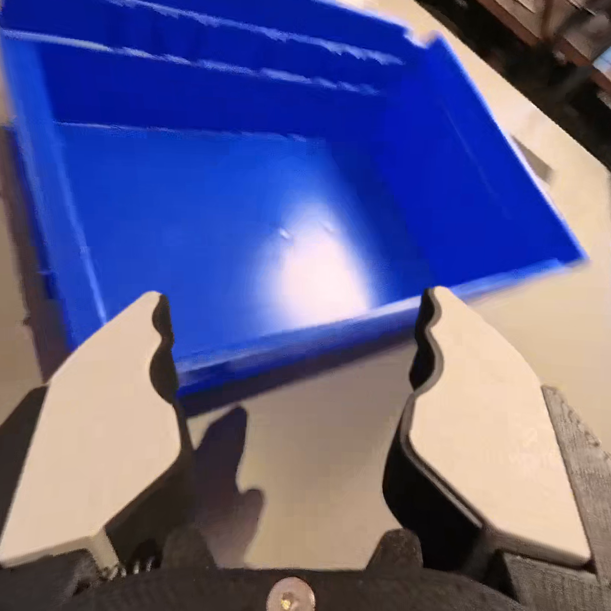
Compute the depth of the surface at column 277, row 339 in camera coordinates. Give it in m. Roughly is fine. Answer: Maybe 0.15 metres.
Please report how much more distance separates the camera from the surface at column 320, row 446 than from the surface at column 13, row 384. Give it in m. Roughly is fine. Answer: Approximately 0.06 metres.
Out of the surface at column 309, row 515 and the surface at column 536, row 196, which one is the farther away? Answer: The surface at column 536, row 196 is the more distant one.
